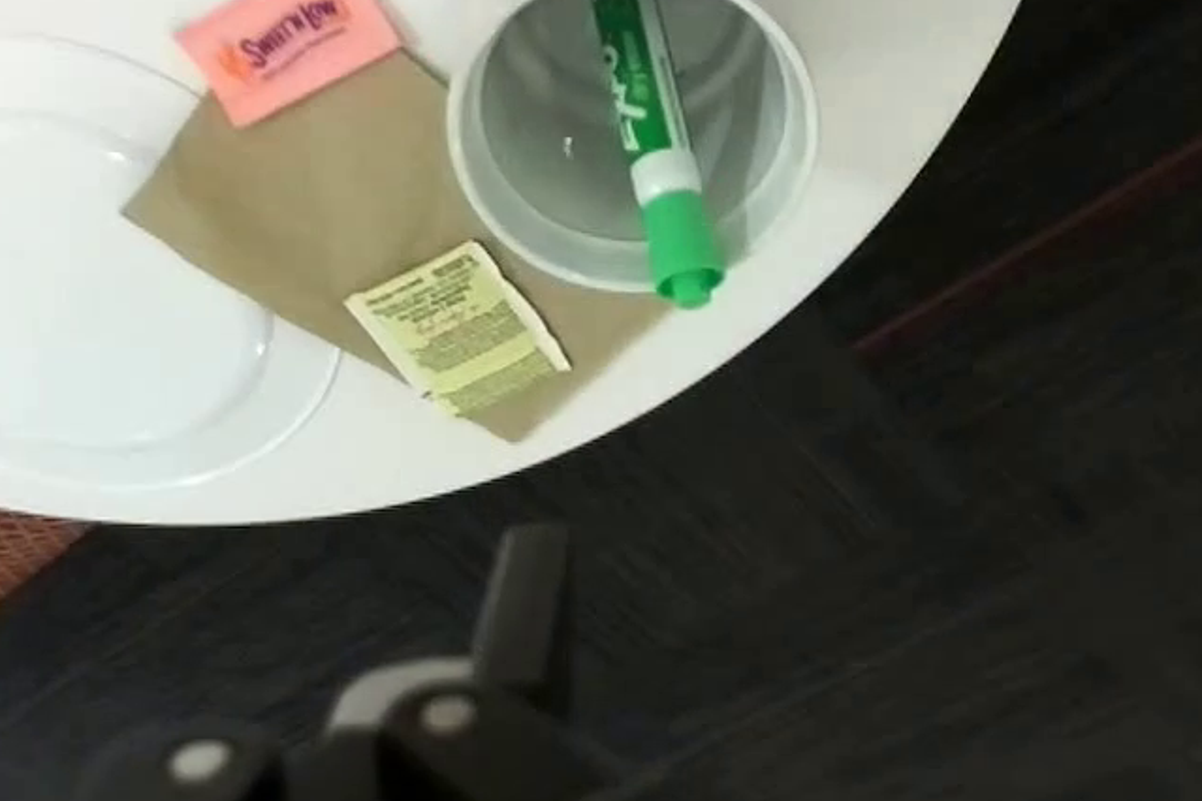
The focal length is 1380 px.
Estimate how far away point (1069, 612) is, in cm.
167.8
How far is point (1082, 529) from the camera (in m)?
1.586
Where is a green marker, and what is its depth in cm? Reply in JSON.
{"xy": [683, 251], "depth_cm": 34.1}
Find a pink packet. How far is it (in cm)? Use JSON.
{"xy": [300, 31], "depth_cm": 42.1}
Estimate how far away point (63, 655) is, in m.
1.644
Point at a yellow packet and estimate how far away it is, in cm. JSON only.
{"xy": [458, 331], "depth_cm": 49.5}
